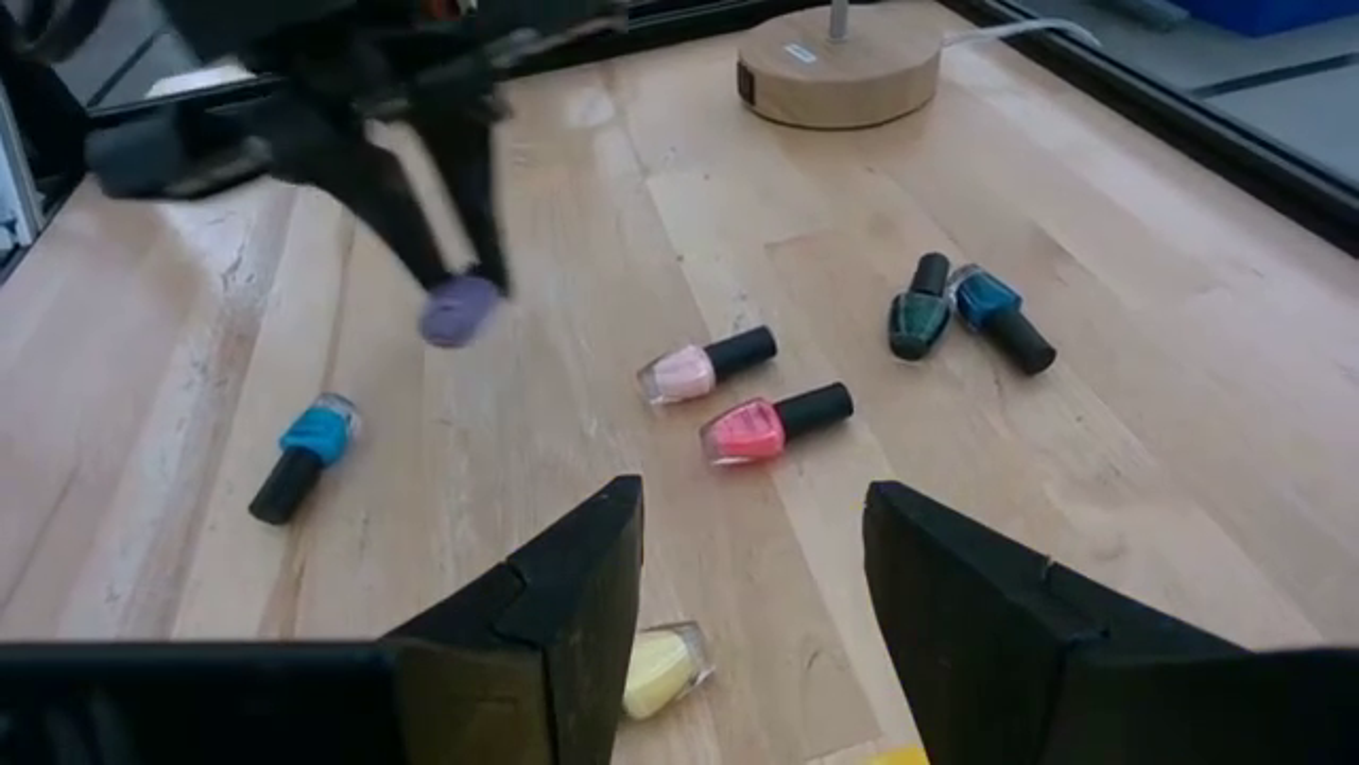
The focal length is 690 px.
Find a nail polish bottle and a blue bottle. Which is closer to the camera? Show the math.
Nail polish bottle: pixel (748, 436), depth ≈ 27.1 cm
Blue bottle: pixel (988, 304), depth ≈ 30.6 cm
Comparison: 27.1 < 30.6
Closer: nail polish bottle
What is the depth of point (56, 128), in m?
0.52
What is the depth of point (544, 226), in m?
0.41
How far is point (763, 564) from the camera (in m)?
0.25
